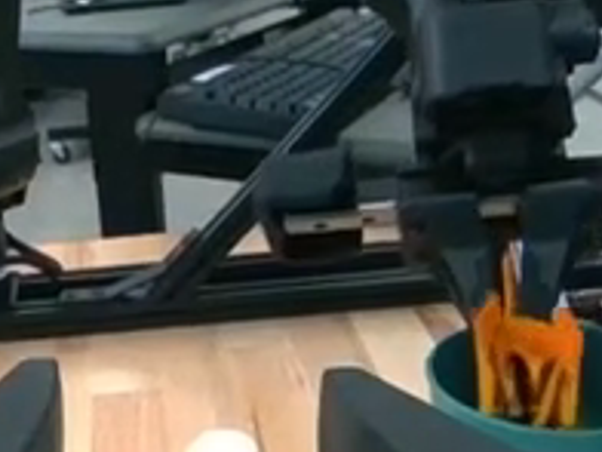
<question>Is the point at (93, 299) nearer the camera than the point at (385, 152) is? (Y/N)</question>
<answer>Y</answer>
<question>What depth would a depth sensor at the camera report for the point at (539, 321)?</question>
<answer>38.5 cm</answer>
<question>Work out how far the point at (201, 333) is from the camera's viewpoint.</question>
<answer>68.2 cm</answer>
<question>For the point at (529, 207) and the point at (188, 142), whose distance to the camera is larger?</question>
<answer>the point at (188, 142)</answer>
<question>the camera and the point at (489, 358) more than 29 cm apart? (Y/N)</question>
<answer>Y</answer>
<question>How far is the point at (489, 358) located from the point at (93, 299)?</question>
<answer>36.5 cm</answer>
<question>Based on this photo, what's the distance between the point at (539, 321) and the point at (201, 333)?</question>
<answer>33.7 cm</answer>
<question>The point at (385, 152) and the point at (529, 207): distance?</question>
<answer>45.9 cm</answer>
